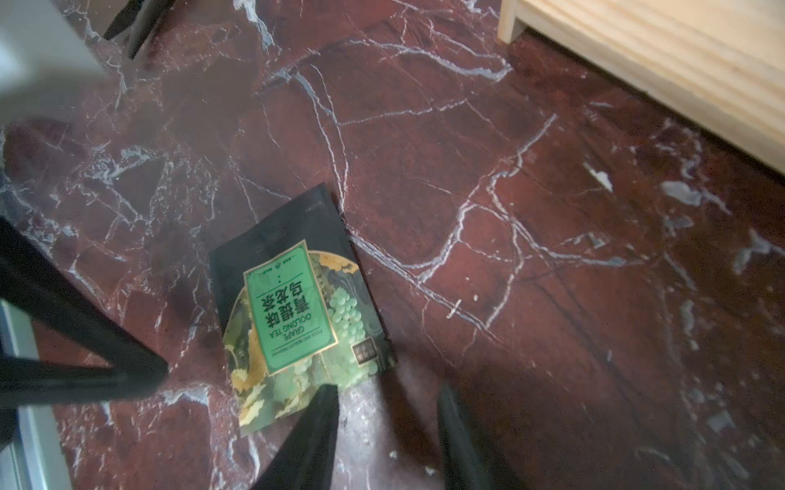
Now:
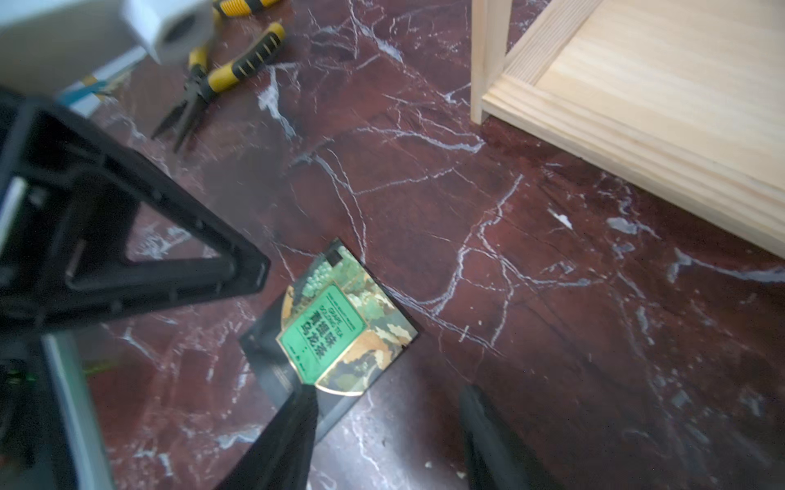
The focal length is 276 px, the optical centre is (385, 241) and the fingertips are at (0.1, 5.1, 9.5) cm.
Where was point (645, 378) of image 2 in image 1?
[678, 390]
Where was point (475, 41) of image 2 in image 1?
out of view
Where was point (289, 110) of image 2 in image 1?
[269, 12]
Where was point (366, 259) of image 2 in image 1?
[344, 206]
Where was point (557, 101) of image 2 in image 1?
[628, 7]
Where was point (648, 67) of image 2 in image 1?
out of view
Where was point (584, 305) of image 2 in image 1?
[613, 291]
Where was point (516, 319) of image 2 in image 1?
[522, 299]
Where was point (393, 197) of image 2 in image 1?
[385, 132]
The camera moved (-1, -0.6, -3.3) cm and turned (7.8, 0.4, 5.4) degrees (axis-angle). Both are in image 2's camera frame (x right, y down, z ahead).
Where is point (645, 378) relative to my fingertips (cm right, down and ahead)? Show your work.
Match in image 1: (678, 390)
Lens distortion: small
Corrected for the turn = (678, 390) rotated by (-7.8, -0.4, -5.4) degrees = (713, 410)
Parallax in x = 713 − 645 = 68 px
Pixels from centre = 713 − 385 = 328 px
Depth = (focal length × move right − pixels from centre × move ahead) / parallax = (276 × (-1) − 328 × (-3.3)) / 68 = (-276 − (-1082.4)) / 68 = 806.4 / 68 = 11.9 cm
Right of the camera ≈ 11.3 cm
Down from the camera ≈ 5.5 cm
From the fingertips = (right, down, depth) − fingertips = (11.3, 5.5, 11.9) − (0.1, 5.1, 9.5) = (11.2, 0.4, 2.4) cm
If I closed now, would that point be between the fingertips? no
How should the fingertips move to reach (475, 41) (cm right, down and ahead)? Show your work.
Match in image 1: out of view, so can't triangulate
Depth by eye ≈ 13.4 cm
Right of the camera ≈ 4.4 cm
Down from the camera ≈ -9.1 cm
From the fingertips = (right, down, depth) − fingertips = (4.4, -9.1, 13.4) − (0.1, 5.1, 9.5) = (4.3, -14.2, 3.9) cm
If I closed now, would that point be between the fingertips? no
